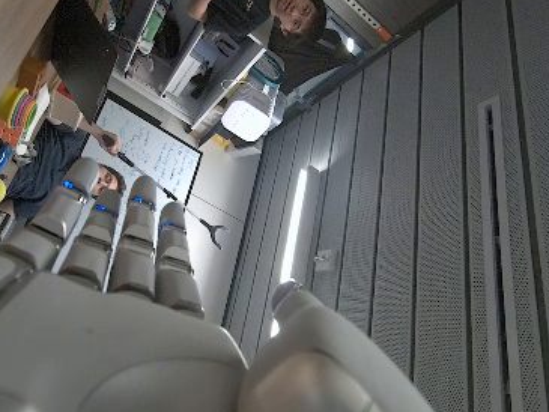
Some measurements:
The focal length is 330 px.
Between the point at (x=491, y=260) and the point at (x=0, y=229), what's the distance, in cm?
155.5 centimetres
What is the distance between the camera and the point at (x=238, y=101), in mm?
2104 millimetres
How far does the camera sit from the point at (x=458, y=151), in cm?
171.7 centimetres
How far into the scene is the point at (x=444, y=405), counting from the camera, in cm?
131.6 centimetres
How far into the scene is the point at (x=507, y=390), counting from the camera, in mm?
1222 millimetres
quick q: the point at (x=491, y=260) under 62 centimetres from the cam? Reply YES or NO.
NO
